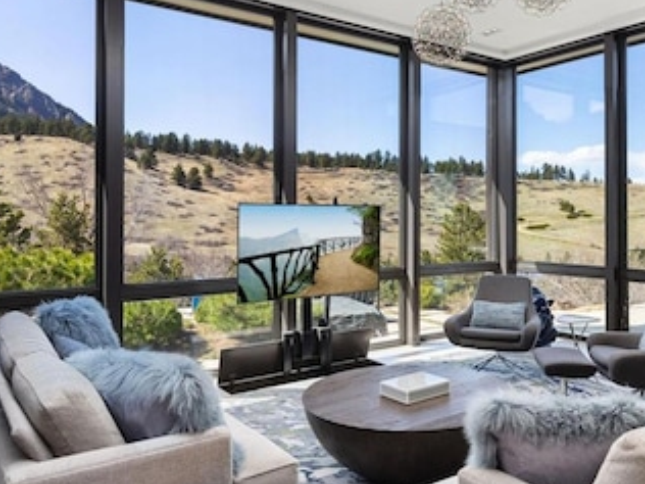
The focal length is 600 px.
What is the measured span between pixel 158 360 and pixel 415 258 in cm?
413

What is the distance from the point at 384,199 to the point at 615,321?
100.0 inches

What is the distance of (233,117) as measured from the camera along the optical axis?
5130mm

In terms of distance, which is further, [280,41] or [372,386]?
[280,41]

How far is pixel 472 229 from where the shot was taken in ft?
21.7

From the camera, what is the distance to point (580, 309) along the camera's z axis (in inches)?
233

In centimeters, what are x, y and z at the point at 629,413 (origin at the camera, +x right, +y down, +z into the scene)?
(84, 47, 156)

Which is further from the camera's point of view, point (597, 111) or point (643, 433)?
point (597, 111)

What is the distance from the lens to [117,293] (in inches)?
183

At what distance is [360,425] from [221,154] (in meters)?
2.98

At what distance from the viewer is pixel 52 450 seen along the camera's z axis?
2.01 m

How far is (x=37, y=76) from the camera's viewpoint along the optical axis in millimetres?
4441

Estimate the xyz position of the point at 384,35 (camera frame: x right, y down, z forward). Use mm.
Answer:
(639, -2034, 5892)

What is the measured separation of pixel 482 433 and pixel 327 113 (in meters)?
4.34

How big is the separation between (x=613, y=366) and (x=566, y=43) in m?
3.68

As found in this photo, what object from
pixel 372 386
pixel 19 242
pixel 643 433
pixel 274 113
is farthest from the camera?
pixel 274 113

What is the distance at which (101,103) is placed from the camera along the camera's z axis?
15.1 feet

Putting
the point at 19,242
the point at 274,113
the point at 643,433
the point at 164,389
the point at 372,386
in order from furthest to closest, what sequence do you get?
1. the point at 274,113
2. the point at 19,242
3. the point at 372,386
4. the point at 164,389
5. the point at 643,433

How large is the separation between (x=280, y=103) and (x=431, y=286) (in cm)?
249

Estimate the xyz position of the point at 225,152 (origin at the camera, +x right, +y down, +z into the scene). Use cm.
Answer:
(-77, -74, 511)

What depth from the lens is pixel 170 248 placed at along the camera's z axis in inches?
193

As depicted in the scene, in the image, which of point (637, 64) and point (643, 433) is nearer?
point (643, 433)

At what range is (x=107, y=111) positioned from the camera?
4.59 meters
